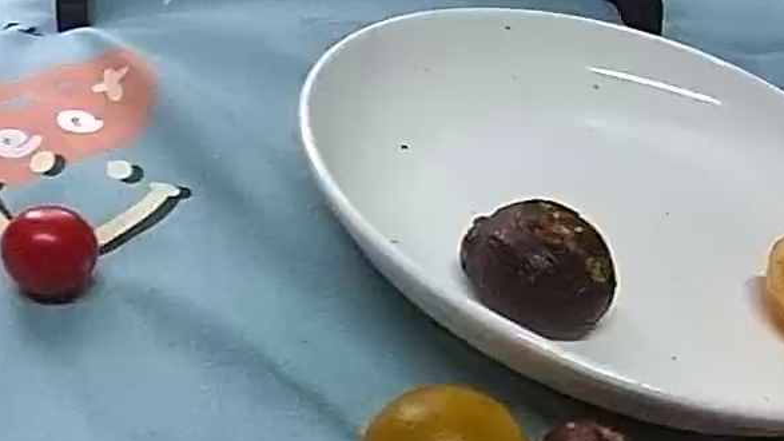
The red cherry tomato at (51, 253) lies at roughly 241 mm from the camera.
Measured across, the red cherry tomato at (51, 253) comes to 30 mm.
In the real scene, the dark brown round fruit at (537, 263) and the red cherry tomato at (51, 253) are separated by 142 mm, point to point.
